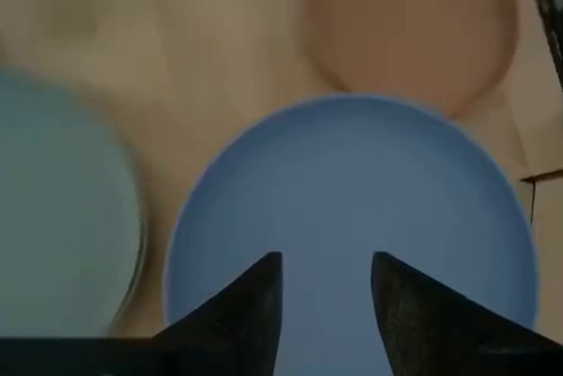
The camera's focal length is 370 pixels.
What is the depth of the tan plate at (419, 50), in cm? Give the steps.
Physical size: about 17.6 cm
Edges: (313, 57), (512, 57)
Size in pixels = 512 - 313 = 199 px
Distance from the camera = focal length * physical size / size in pixels = 370 * 17.6 / 199 = 32.7 cm
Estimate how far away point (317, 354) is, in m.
0.22
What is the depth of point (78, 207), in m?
0.21
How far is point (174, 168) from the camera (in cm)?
22.6
